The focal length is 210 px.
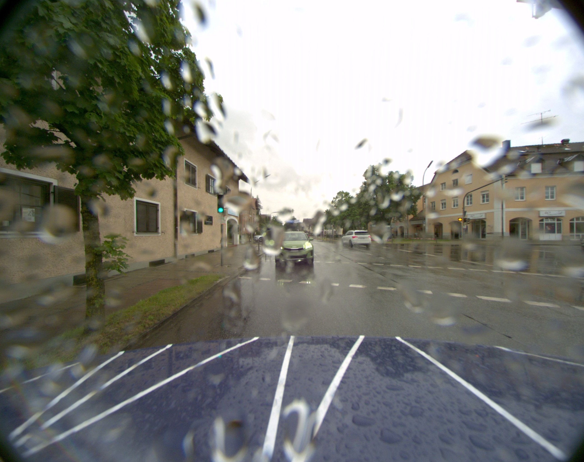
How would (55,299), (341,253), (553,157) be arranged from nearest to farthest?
(55,299)
(341,253)
(553,157)

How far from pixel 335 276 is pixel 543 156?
38.4 metres

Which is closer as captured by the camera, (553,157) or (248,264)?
(248,264)

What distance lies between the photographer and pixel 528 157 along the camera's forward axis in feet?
87.8

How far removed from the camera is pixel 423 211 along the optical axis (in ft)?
139

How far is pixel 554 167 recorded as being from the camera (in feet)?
81.6

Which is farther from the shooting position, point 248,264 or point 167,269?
point 248,264

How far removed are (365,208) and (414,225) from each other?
50.7 feet

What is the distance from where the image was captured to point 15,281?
4.40 m

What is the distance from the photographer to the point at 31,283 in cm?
466

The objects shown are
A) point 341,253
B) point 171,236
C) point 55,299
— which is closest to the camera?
point 55,299

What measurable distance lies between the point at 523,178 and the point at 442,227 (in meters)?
13.6

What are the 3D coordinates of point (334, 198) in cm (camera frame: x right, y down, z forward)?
(1367, -1141, 6717)

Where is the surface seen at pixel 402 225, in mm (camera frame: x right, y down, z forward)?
(24046, -1740, 44872)

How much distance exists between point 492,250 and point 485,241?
7.23 feet

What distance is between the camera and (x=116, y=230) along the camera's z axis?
6831 mm

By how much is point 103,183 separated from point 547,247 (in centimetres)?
3948

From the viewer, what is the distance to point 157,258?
8.72 metres

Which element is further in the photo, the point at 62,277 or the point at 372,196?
the point at 372,196

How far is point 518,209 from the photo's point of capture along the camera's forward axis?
2472 centimetres

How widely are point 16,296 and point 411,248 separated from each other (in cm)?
4896

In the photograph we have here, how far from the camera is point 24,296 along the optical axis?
453cm

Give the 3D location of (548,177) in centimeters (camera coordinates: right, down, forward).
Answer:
(3012, -655, 2422)
